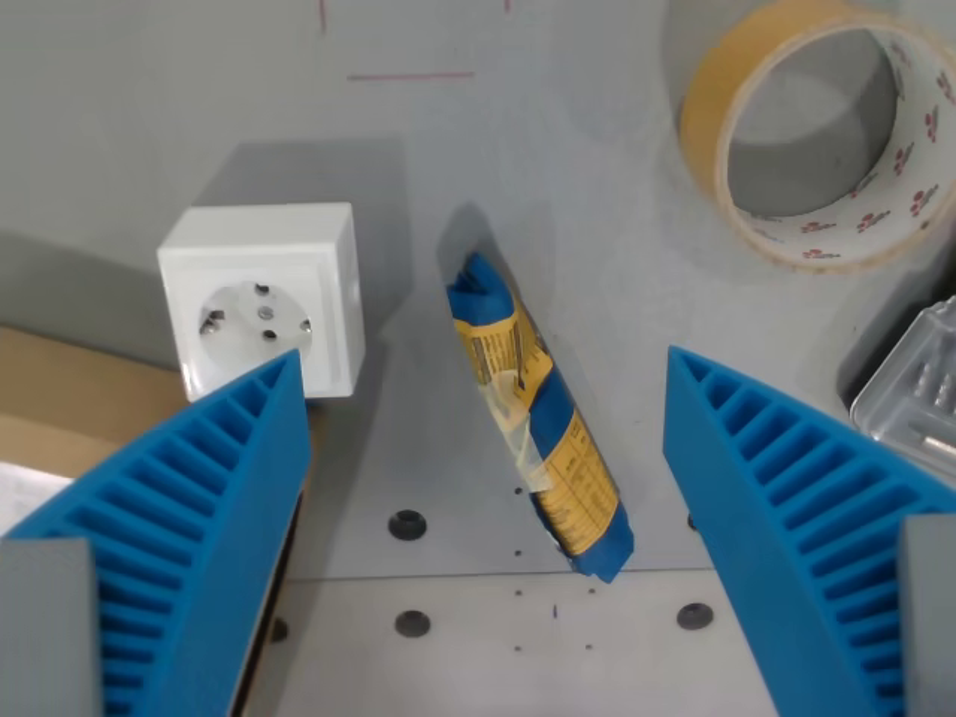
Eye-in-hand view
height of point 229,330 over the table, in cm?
around 3.3 cm

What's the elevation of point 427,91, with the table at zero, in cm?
around 0.0 cm

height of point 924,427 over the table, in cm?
around 2.3 cm

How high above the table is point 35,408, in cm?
around 5.0 cm

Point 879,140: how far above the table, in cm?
around 0.0 cm

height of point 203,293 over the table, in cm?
around 4.5 cm

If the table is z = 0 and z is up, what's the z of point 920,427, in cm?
around 2.3 cm

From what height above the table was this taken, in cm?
around 34.0 cm

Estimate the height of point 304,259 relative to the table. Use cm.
around 4.6 cm

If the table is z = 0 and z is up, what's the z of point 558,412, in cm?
around 2.1 cm

